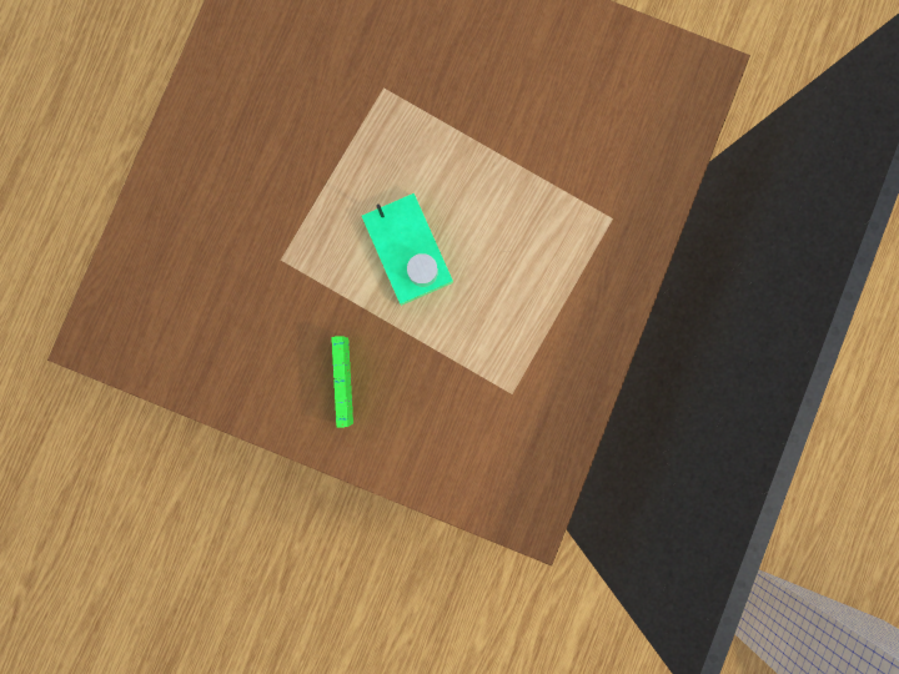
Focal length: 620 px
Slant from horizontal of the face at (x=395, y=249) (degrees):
0
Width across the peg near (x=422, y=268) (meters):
0.04
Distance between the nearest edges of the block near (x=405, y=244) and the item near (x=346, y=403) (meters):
0.10
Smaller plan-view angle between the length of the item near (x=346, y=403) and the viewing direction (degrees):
8
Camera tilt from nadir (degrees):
3
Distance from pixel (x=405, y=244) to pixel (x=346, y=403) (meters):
0.26
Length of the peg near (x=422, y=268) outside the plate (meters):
0.04
